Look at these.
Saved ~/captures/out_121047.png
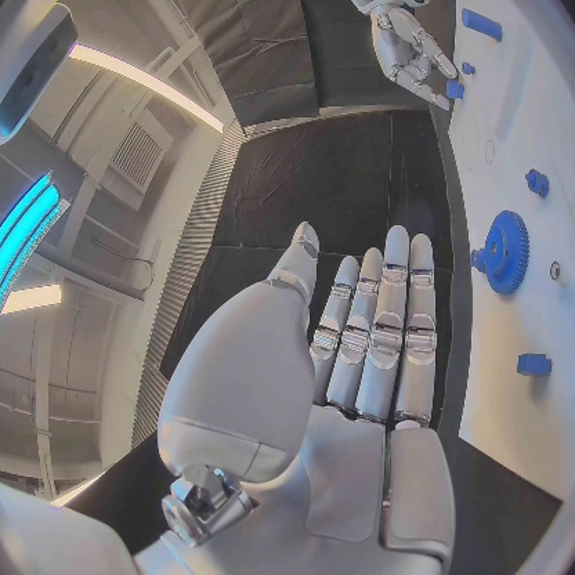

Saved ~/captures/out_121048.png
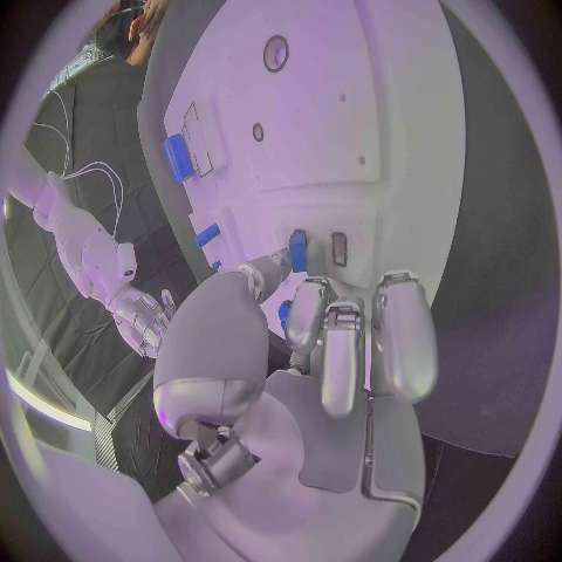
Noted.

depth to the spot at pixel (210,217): 23 centimetres
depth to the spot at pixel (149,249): 81 centimetres
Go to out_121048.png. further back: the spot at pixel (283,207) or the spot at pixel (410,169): the spot at pixel (283,207)
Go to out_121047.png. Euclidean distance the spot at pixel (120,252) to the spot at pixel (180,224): 85 centimetres
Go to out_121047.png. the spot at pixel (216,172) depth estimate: 141 centimetres
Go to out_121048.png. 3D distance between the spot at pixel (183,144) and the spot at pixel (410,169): 28 centimetres
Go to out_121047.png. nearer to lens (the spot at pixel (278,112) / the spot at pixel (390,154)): the spot at pixel (390,154)
